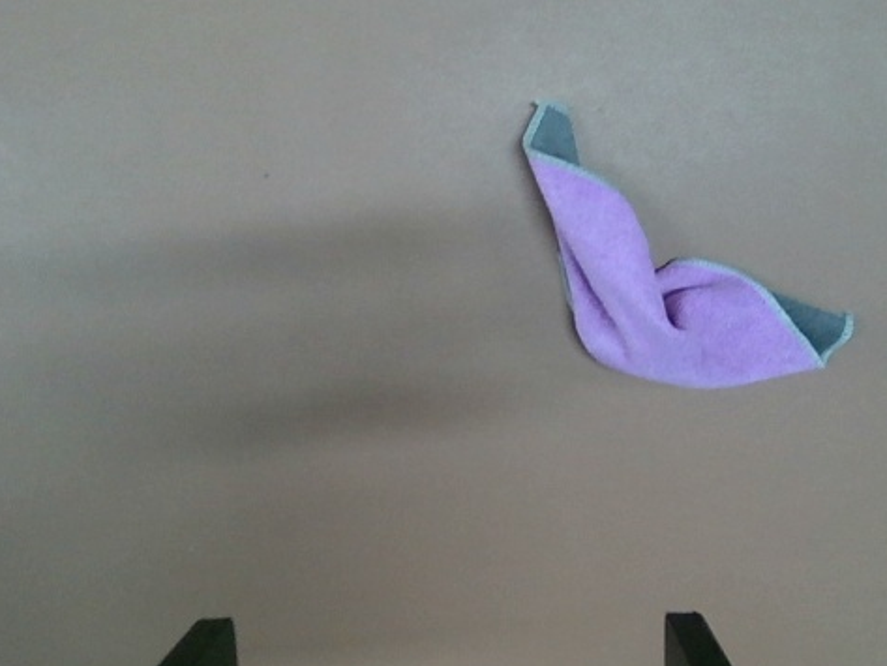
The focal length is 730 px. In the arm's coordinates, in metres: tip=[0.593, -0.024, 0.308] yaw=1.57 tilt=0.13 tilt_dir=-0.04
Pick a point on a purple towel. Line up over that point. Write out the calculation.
Purple towel: at (689, 321)
Going straight down, the gripper lands at: (483, 335)
Error right in the picture ≈ 0.125 m
Error up in the picture ≈ 0.012 m
Picture right, in the arm's axes = (cos(yaw), sin(yaw)) = (cos(1.57), sin(1.57)) = (0.001, 1.000)
Picture up, in the arm's axes = (-sin(yaw), cos(yaw)) = (-1.000, 0.001)
Move = error right × picture right + error up × picture up = 0.125 × (0.001, 1.000) + 0.012 × (-1.000, 0.001) = (-0.012, 0.125) m
New position = tip + move = (0.593, -0.024) + (-0.012, 0.125) = (0.581, 0.101) m
Length of the move = √((-0.012)² + 0.125²) = 0.126 m
Lined up before moving (within 0.02 m)? 0.126 ≥ 0.02, so no
